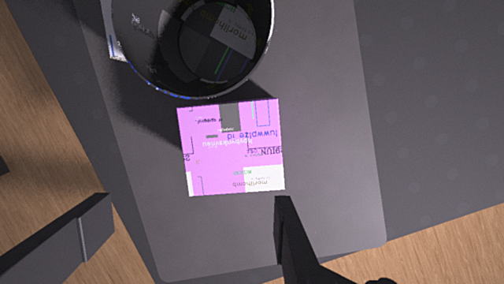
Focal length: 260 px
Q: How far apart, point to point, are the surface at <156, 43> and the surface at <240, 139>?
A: around 12.5 cm
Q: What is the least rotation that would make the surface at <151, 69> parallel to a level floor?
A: around 84°
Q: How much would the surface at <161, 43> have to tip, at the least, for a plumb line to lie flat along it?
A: around 13°
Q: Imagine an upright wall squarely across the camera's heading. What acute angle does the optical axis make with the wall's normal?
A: around 79°
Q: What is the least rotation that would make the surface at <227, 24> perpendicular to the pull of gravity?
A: around 0°
